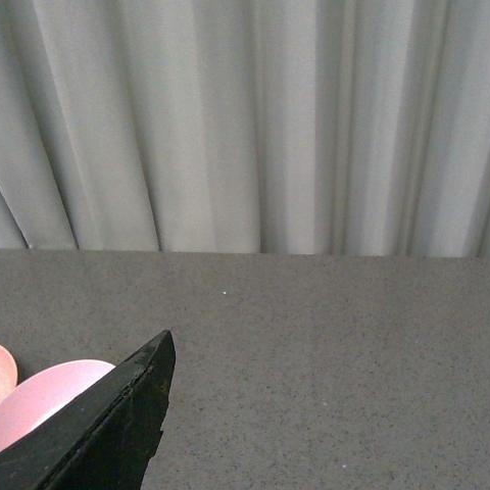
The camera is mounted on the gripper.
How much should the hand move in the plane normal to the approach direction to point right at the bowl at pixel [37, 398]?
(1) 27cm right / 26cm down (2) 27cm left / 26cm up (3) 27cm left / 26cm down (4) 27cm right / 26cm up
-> (3) 27cm left / 26cm down
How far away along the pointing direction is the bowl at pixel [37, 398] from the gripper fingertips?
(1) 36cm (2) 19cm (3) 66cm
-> (2) 19cm
